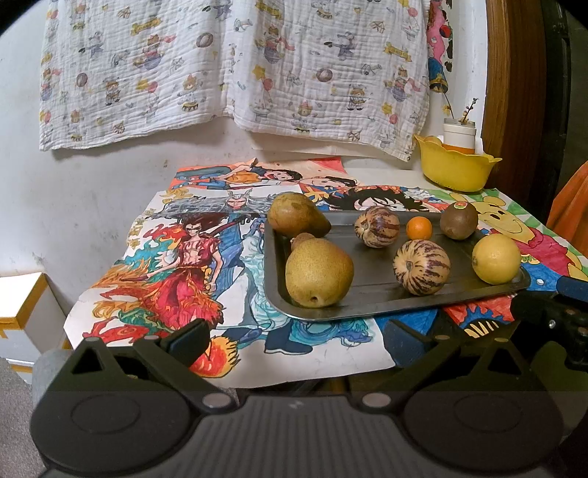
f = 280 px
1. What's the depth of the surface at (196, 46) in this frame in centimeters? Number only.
39.7
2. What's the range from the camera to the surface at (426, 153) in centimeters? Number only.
53.6
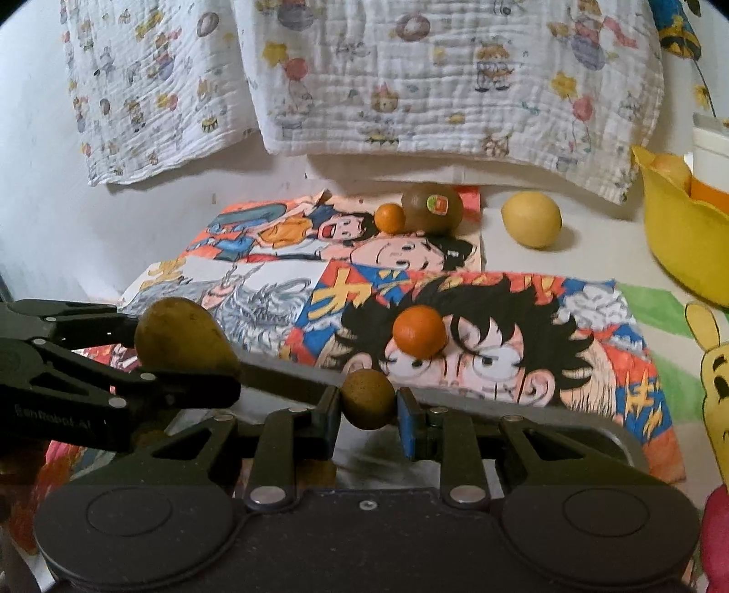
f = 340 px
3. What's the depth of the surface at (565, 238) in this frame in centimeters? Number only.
31.0
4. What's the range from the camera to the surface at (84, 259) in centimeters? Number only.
76.6
